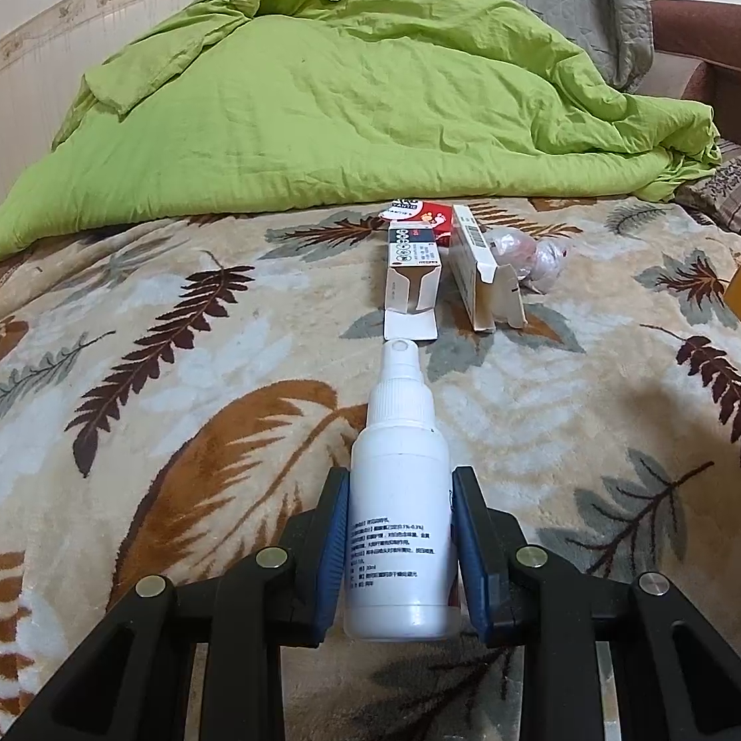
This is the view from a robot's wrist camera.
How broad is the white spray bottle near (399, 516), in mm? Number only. 28
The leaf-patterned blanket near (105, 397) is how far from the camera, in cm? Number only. 20.0
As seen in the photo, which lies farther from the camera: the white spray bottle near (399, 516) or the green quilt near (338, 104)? green quilt
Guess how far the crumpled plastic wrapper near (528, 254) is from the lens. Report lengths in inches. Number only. 11.1
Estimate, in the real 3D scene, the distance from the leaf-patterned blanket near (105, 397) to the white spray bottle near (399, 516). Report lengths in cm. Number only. 20.7
